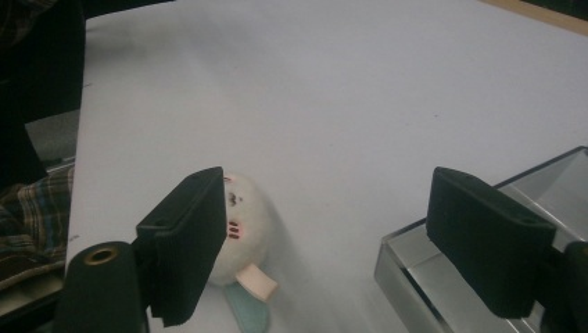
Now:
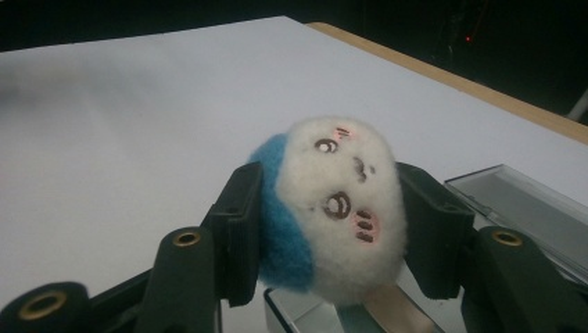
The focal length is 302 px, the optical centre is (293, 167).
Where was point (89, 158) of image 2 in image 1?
[195, 106]
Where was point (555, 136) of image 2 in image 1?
out of view
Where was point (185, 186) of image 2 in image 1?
[282, 136]
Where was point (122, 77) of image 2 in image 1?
[218, 31]
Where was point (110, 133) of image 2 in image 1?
[211, 84]
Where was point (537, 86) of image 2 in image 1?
out of view
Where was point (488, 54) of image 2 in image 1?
out of view
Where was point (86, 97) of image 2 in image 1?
[188, 50]
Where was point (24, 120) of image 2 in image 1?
[140, 70]
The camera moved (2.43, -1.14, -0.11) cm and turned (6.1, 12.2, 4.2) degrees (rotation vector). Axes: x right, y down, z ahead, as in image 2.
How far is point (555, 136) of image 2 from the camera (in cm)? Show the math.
Match in image 1: out of view, so can't triangulate
Depth by eye ≈ 31.0 cm
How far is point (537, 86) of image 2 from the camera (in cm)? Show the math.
Match in image 1: out of view, so can't triangulate
Depth by eye ≈ 157.2 cm
